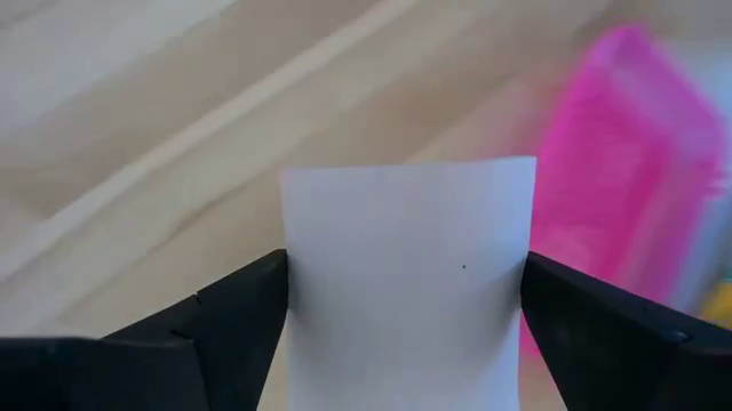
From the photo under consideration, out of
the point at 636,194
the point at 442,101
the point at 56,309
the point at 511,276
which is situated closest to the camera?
the point at 511,276

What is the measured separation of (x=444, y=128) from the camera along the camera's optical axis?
24.9 centimetres

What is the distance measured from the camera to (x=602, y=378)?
7.2 cm

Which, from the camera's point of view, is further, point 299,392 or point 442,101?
point 442,101

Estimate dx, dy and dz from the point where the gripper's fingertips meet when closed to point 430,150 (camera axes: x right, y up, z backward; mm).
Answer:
(31, 59, -136)

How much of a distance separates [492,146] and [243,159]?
165 mm

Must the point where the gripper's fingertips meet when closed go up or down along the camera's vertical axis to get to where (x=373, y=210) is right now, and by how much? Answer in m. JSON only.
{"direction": "up", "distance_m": 0.019}

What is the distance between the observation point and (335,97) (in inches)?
9.17

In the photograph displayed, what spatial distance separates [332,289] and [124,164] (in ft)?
0.568

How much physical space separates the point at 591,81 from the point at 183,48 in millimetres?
276

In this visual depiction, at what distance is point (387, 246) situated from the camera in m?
0.090

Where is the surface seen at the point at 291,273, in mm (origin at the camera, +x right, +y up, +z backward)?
(-22, -18, -103)

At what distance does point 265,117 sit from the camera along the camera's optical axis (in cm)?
22.3

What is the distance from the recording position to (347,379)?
0.096 m

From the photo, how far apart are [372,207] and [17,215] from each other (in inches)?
8.30

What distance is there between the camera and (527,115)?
0.263 meters

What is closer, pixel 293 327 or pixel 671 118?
pixel 293 327

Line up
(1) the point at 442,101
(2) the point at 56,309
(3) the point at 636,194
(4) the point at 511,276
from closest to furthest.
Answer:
(4) the point at 511,276 → (2) the point at 56,309 → (1) the point at 442,101 → (3) the point at 636,194

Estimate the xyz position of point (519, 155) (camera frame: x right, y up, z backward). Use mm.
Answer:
(106, 38, -261)

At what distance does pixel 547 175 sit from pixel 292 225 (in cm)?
21.2

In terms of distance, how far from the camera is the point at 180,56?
8.39 inches

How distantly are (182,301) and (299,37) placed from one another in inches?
7.89

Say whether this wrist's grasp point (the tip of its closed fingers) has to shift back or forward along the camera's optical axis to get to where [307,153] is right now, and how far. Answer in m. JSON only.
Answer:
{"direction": "forward", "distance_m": 0.118}

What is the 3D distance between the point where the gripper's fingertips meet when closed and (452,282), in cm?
2.1

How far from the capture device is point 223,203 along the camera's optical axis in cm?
21.5

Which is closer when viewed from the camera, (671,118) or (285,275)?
(285,275)

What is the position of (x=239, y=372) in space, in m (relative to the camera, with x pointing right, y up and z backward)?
(-0.027, -0.034, -0.077)
